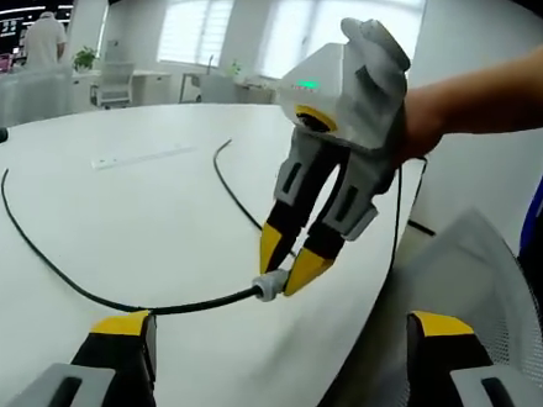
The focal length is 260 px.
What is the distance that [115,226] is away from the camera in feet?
1.159

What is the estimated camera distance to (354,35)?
122mm

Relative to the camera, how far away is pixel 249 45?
9.952 feet

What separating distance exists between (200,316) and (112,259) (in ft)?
0.475

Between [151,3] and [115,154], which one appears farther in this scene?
[151,3]

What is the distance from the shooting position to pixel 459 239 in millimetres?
329

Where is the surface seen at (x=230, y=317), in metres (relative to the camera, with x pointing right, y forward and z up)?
(-0.047, 0.273, -0.129)

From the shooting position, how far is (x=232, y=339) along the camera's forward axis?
9.75 inches

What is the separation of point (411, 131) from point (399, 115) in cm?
2.0

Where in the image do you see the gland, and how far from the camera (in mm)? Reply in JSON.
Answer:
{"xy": [269, 286], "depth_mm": 196}

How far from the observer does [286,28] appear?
8.707 ft

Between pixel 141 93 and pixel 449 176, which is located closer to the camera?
pixel 449 176

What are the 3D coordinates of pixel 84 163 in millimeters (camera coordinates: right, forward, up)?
(-442, 498, 93)

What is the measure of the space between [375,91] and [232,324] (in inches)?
10.21

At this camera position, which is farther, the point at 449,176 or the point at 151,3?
the point at 151,3

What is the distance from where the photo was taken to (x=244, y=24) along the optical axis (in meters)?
2.969

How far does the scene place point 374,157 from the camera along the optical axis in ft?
0.563

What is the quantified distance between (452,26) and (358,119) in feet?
8.860
